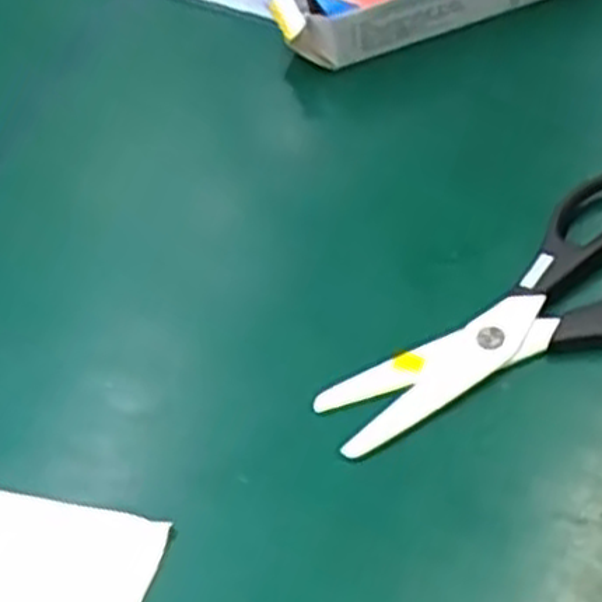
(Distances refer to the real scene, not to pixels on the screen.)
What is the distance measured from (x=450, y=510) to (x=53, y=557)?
148 millimetres

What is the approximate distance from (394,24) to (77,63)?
0.195 m

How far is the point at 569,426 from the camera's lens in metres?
0.374

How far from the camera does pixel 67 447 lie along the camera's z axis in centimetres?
42.2

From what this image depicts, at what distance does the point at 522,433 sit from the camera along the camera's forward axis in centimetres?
37.5

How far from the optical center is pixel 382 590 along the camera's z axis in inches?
13.52

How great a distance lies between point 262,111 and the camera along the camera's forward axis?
0.559 meters

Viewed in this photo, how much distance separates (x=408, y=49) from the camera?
546 mm

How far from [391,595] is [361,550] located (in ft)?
0.066

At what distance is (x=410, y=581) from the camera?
1.130ft

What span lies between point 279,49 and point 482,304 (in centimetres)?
22.0

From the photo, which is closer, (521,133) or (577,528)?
(577,528)

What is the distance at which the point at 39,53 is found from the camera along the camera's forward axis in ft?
2.054

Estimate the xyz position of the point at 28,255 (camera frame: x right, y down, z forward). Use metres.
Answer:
(-0.131, -0.022, 0.508)

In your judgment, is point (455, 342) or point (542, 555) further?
point (455, 342)

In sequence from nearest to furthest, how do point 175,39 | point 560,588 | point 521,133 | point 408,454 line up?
1. point 560,588
2. point 408,454
3. point 521,133
4. point 175,39

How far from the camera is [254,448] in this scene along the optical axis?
0.401 meters

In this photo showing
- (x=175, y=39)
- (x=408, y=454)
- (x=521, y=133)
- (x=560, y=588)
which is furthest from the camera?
(x=175, y=39)

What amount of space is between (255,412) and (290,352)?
33 mm

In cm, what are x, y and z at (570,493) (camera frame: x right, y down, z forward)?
(9.6, 6.9, 35.4)

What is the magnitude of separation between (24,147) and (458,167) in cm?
24.7

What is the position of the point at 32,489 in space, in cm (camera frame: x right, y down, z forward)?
(-10.5, 7.4, 41.2)

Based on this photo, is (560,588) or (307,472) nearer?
(560,588)
